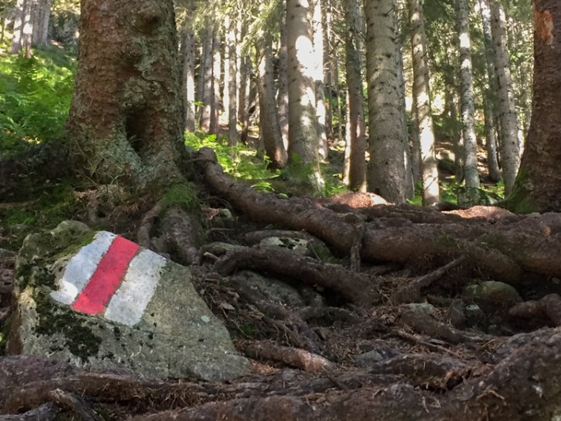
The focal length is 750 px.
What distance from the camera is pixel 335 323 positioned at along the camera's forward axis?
4.08m

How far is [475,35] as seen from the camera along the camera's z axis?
24245 millimetres

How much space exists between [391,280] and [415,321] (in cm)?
75

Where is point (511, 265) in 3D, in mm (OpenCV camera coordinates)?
(1354, 321, 4404)

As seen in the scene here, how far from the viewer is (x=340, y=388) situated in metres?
2.12

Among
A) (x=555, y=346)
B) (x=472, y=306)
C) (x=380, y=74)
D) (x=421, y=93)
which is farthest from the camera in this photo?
(x=421, y=93)

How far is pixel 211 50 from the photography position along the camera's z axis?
85.8 feet

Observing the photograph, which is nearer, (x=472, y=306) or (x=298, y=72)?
(x=472, y=306)

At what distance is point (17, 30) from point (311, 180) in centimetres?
2746

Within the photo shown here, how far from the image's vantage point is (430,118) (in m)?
18.2

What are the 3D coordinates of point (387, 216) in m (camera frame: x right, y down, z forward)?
(0.79, 0.04, 5.57)

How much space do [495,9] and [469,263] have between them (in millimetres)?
14214

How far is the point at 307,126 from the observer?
1112 cm

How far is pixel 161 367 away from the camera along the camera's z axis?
307cm

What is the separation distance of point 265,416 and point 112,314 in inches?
57.3

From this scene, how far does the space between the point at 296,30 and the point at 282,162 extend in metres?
6.68

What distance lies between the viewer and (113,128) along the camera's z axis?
518 centimetres

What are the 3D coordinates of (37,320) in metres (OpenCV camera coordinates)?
(-1.00, 0.45, 3.07)

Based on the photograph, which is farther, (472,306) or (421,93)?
(421,93)

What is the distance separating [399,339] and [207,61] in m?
24.2

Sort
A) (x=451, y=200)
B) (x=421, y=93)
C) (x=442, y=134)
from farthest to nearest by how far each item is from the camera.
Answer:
1. (x=442, y=134)
2. (x=451, y=200)
3. (x=421, y=93)

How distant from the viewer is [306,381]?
90.9 inches

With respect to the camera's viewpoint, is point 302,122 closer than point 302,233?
No
